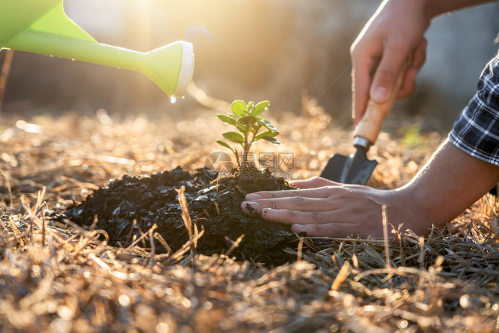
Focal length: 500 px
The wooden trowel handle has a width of 2.3 cm.
